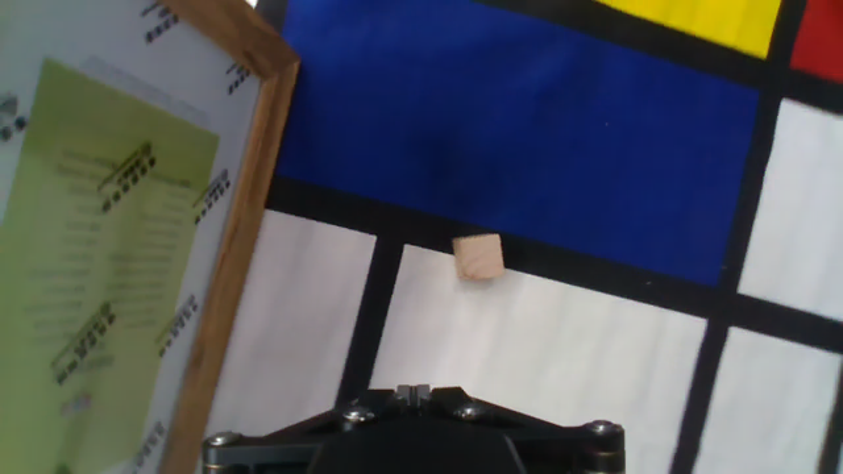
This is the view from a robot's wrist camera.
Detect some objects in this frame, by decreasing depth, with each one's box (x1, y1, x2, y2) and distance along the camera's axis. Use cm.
small wooden cube: [453, 234, 504, 280]; 41.7 cm
wooden picture frame: [159, 0, 300, 474]; 32.9 cm

